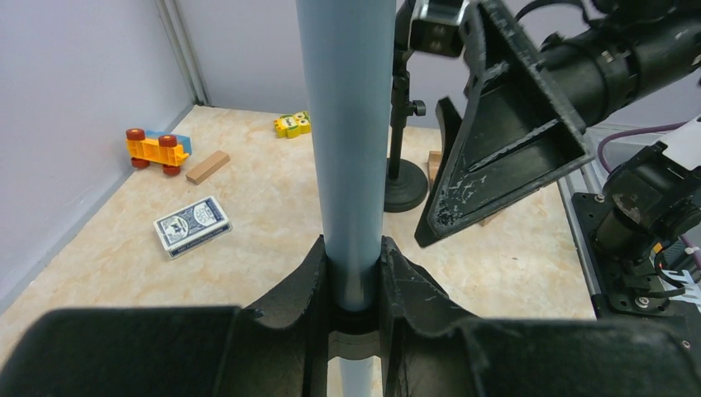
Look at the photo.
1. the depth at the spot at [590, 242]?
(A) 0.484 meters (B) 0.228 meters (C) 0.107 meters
A
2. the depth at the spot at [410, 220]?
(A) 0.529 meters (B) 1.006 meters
A
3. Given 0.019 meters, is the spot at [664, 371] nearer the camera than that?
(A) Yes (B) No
B
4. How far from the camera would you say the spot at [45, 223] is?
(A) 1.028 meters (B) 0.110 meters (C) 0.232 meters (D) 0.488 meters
D
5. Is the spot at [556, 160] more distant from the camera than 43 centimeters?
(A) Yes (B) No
B
